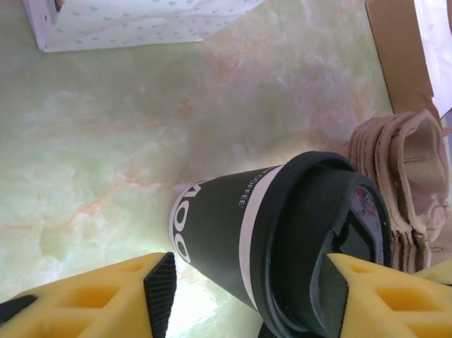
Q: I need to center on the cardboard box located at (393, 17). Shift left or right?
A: Right, I think.
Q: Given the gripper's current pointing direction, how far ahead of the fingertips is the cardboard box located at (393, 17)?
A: 0.357 meters in the pointing direction.
